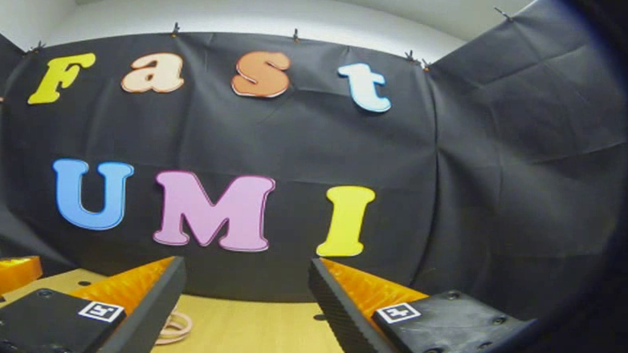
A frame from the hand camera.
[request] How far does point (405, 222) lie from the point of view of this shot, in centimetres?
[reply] I'd estimate 83.3 cm.
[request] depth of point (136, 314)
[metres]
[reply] Point (136, 314) sits about 0.057 m away.
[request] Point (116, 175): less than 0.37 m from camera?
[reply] No
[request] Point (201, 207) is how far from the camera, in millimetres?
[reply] Somewhere near 651 mm.
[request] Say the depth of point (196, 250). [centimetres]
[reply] Close to 64.9 cm.
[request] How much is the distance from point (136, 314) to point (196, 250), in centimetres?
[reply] Best guess: 68.8 cm.
